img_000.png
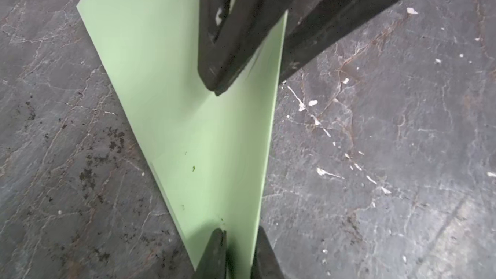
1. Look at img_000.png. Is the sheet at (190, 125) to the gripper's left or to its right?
left
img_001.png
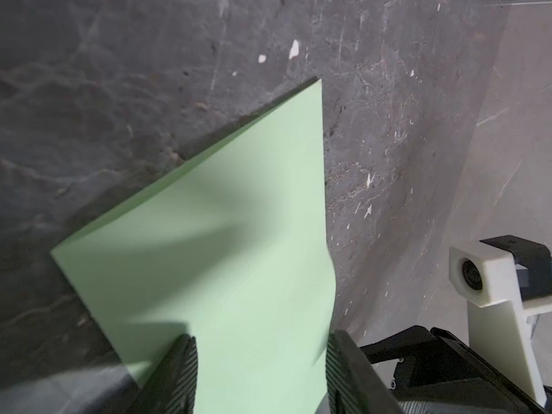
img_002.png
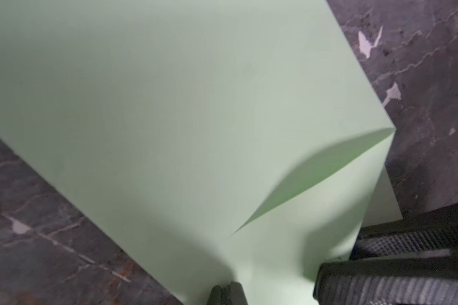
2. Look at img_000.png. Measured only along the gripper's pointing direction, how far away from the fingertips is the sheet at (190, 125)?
about 4.6 cm
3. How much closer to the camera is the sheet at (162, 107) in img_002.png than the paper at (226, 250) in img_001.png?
2.6 cm
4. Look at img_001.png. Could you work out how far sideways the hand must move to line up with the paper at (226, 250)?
left: 1.0 cm
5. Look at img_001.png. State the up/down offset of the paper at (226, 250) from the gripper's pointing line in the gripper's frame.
up: 2.4 cm
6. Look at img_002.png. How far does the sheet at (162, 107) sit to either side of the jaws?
left: 1.8 cm
